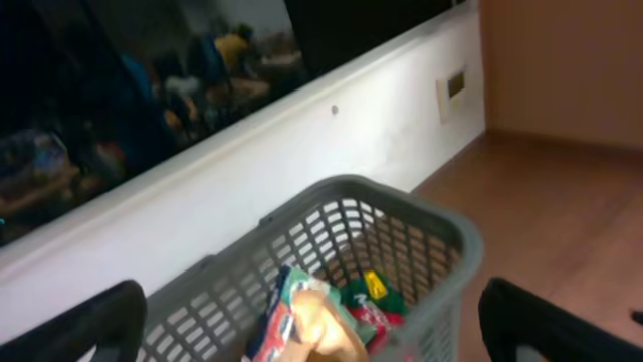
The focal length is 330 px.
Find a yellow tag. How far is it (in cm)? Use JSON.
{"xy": [378, 292], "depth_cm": 59.5}
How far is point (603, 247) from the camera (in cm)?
60.4
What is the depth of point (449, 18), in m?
0.856
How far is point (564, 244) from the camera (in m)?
0.636
